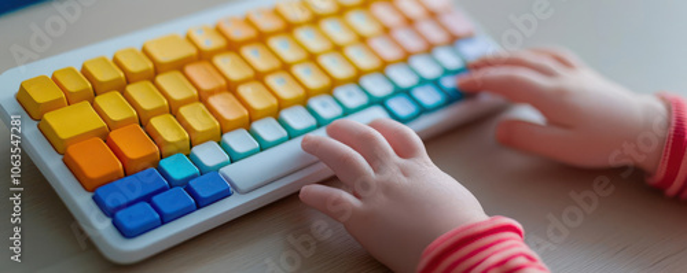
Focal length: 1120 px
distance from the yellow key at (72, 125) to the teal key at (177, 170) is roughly 51 mm
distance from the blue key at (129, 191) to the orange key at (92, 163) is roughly 20 mm
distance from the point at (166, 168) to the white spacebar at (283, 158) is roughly 55 mm
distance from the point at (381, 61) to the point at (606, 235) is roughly 146 mm
